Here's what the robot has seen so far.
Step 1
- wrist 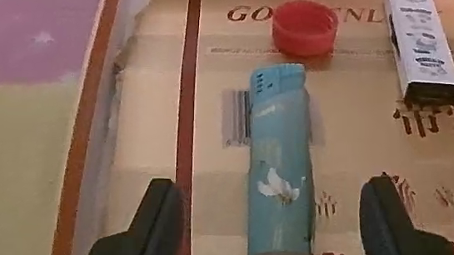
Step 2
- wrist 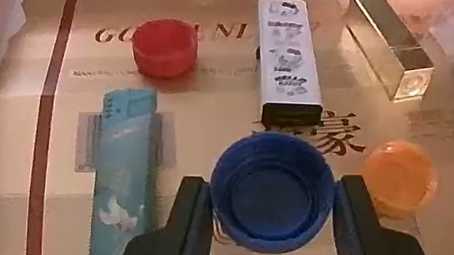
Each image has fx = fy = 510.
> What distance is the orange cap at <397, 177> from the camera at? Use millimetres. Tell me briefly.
I'd estimate 192 mm.
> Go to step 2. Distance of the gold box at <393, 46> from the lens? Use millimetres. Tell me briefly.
That's 233 mm.
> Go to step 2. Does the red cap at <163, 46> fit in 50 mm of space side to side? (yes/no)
Yes.
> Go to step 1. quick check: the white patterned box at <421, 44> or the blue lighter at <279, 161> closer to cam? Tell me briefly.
The blue lighter is nearer.
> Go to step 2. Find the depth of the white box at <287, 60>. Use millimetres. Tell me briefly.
Approximately 225 mm.
